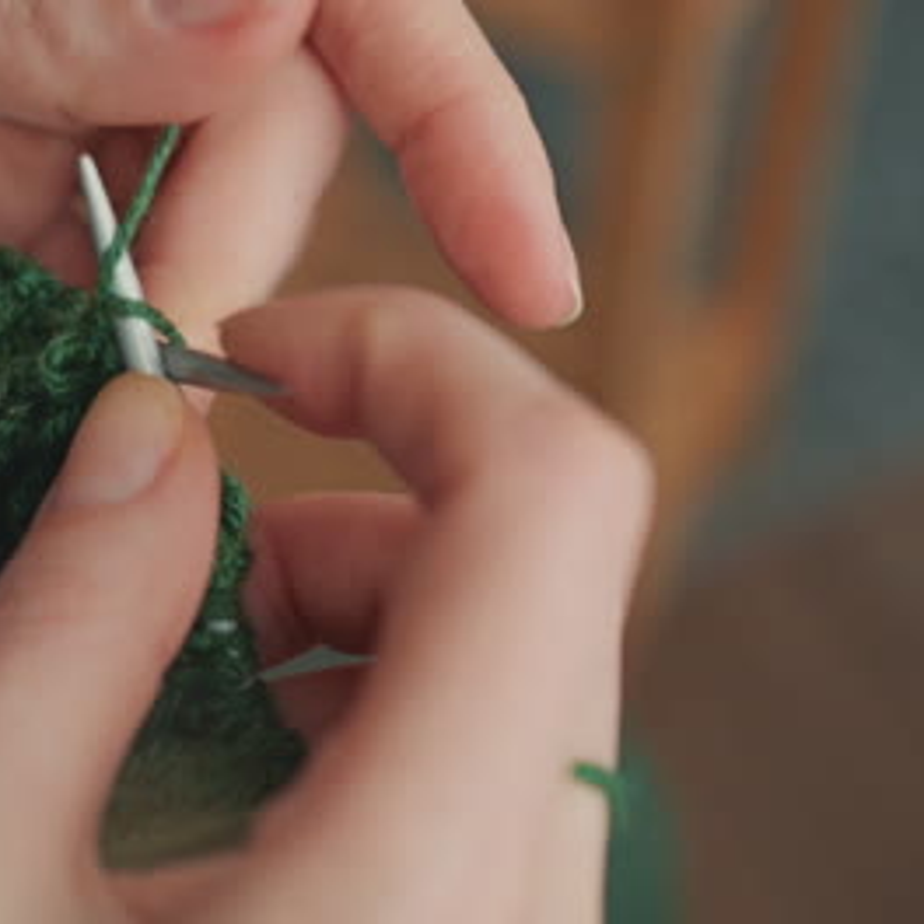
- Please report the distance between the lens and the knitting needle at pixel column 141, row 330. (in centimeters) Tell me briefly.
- 28.2 centimetres from the camera.
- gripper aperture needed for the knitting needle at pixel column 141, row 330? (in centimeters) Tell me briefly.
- Looks like 0.4 centimetres.
